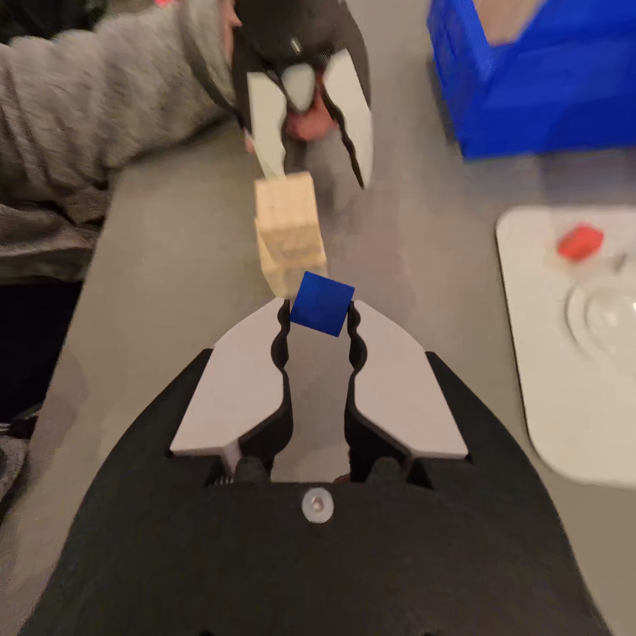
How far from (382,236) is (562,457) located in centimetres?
22.4

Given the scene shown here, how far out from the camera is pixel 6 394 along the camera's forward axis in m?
0.237

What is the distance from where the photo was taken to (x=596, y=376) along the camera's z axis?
0.206 meters

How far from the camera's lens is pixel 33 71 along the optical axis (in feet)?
0.860

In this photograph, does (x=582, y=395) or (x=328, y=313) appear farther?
(x=582, y=395)

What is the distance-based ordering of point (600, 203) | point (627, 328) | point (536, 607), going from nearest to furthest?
point (536, 607)
point (627, 328)
point (600, 203)

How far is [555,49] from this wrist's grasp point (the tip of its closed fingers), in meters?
0.252

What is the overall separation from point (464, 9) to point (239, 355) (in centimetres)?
36.8

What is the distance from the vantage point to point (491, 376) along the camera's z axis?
0.215 meters

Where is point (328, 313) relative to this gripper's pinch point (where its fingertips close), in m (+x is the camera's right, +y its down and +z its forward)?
(0.005, 0.005, -0.020)

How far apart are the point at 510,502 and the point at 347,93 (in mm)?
267

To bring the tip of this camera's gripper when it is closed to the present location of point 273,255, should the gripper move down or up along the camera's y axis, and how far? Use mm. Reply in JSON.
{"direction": "up", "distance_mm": 38}

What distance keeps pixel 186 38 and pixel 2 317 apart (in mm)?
308

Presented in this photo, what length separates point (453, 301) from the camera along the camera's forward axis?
0.780 ft

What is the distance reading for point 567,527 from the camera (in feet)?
0.593

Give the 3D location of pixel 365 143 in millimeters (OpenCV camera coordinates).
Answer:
(39, -145, 222)

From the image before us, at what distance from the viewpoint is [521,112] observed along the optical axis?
23.5 cm

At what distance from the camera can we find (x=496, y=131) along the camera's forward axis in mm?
253

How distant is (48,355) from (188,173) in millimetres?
241

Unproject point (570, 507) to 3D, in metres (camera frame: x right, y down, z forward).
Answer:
(0.174, 0.131, 0.184)

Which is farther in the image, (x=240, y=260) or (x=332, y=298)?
(x=240, y=260)

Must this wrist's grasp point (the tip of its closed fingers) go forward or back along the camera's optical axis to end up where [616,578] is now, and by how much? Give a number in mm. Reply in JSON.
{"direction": "forward", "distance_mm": 25}

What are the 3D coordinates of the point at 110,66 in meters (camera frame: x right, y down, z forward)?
(-0.200, -0.242, 0.257)

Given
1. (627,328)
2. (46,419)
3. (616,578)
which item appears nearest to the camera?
(616,578)

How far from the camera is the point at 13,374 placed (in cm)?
24.4

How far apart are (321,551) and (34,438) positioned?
306mm

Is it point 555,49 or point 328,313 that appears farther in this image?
point 555,49
